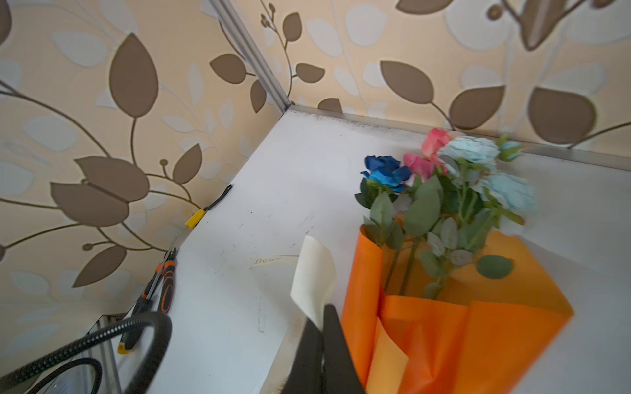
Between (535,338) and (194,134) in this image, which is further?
(194,134)

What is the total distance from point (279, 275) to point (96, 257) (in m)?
0.46

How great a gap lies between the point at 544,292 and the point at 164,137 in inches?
29.19

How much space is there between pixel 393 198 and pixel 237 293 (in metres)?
0.34

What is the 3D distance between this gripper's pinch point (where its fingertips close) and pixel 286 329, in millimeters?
309

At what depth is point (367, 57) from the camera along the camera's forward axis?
42.0cm

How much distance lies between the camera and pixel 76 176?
45.2 centimetres

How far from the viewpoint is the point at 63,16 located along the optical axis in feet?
1.25

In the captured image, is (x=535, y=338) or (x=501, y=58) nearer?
(x=535, y=338)

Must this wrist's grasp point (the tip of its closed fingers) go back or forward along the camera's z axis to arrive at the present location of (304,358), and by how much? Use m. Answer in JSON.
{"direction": "back", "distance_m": 0.029}

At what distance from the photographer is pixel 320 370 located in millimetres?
65

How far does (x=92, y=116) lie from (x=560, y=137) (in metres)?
0.83

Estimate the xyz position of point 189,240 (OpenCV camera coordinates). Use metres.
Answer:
(-0.344, 0.120, 0.570)

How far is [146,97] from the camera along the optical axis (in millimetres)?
494

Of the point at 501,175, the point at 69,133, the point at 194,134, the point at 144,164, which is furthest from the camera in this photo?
the point at 194,134

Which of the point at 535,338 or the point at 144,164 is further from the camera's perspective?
the point at 144,164

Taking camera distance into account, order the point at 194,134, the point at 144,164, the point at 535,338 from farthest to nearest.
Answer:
the point at 194,134 > the point at 144,164 > the point at 535,338

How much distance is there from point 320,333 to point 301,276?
3.1 centimetres

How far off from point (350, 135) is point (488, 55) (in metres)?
0.27

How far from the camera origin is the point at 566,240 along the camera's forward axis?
10.60 inches

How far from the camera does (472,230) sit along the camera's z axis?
0.29 m

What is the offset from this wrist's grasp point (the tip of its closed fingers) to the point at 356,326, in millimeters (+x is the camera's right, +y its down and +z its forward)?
(40, 94, 157)

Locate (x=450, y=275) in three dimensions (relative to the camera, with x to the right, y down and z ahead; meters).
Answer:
(0.170, 0.105, 0.293)

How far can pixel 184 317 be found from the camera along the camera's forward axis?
45.4 centimetres

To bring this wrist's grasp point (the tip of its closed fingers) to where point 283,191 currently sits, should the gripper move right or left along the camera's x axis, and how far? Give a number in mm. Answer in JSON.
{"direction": "left", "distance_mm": 89}

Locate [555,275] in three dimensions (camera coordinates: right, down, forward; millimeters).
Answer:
(273, 93, 258)

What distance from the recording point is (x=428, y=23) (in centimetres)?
31.7
